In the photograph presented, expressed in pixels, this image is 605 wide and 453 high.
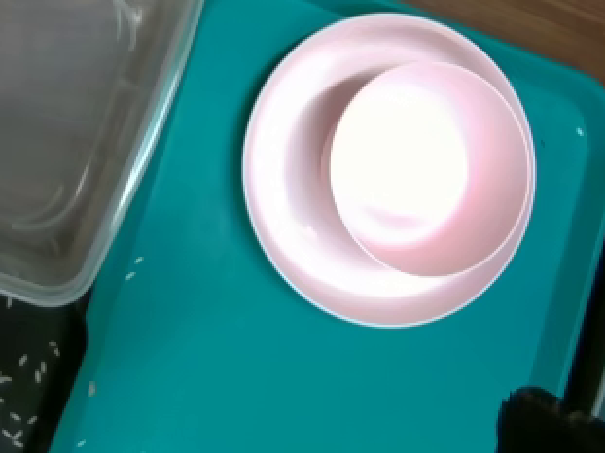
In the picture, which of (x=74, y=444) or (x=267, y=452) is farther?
(x=267, y=452)

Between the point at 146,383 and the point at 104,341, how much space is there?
0.036 metres

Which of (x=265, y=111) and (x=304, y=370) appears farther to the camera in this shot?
(x=304, y=370)

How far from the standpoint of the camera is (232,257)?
1.246 feet

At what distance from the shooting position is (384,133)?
0.399 meters

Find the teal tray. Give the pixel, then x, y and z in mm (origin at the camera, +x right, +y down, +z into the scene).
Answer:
[355,422], at (30, 121, 408)

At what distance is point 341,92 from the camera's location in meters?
0.386

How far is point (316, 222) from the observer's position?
384 mm

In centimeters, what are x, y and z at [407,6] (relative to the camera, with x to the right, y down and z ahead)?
(6.4, -13.7, 39.9)

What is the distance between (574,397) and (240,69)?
299 millimetres

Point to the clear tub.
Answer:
(90, 70)

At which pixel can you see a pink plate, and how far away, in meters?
[294, 216], 0.382 meters

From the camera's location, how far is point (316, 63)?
0.376m

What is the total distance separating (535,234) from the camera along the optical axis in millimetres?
443

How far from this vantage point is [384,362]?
41.3 cm

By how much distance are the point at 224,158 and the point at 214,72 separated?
52 mm

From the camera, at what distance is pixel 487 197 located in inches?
16.00

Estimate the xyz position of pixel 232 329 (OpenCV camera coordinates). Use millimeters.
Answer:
(-43, 62, 381)

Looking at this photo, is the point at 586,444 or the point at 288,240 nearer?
the point at 586,444

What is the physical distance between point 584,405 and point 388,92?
23.4 centimetres
